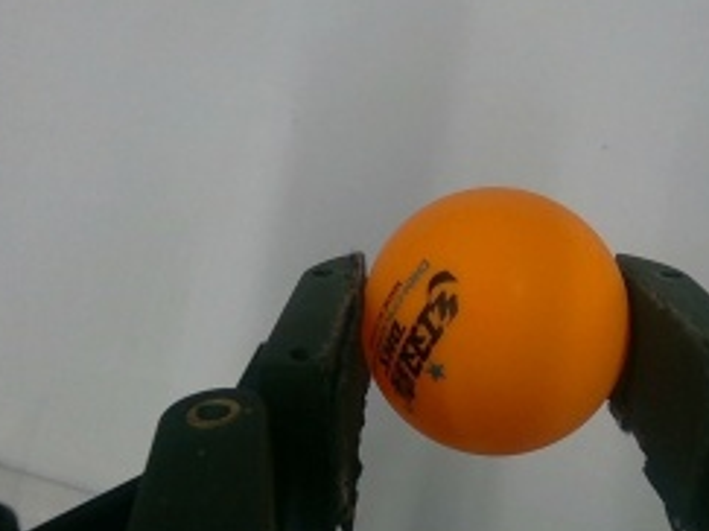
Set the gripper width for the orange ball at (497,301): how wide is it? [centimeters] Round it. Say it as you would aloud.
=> three centimetres
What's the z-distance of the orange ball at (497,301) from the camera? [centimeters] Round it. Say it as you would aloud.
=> seven centimetres
